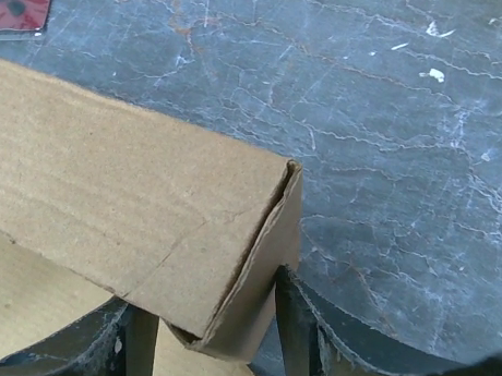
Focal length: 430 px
(1) In the camera image, if the gripper moves a little to the left, is it moving away from or toward the red packet near (2, 0)?
Solution: toward
(2) If the camera panned right, would the red packet near (2, 0)'s distance from the centre of the view grow?
Solution: yes
